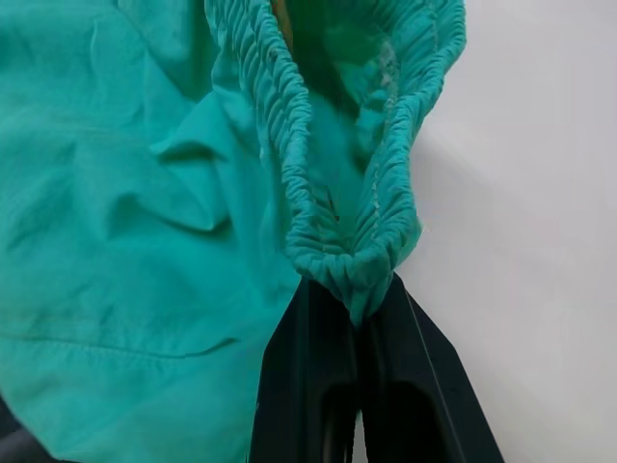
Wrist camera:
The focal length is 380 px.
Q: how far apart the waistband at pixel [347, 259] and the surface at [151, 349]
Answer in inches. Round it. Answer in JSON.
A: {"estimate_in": 4}
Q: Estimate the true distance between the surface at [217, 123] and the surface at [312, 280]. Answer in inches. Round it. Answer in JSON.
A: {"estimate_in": 4}
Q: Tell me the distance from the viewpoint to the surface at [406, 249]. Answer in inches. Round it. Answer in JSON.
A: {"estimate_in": 3}
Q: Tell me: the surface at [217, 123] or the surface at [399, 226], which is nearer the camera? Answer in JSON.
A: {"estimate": "surface at [399, 226]"}
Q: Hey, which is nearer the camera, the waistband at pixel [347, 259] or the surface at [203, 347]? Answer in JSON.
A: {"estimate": "waistband at pixel [347, 259]"}
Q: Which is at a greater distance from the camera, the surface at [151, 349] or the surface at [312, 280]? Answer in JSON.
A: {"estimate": "surface at [151, 349]"}
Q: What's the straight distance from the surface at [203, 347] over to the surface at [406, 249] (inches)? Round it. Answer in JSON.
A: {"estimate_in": 3}
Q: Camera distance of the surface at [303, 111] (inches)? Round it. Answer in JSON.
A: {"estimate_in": 3}
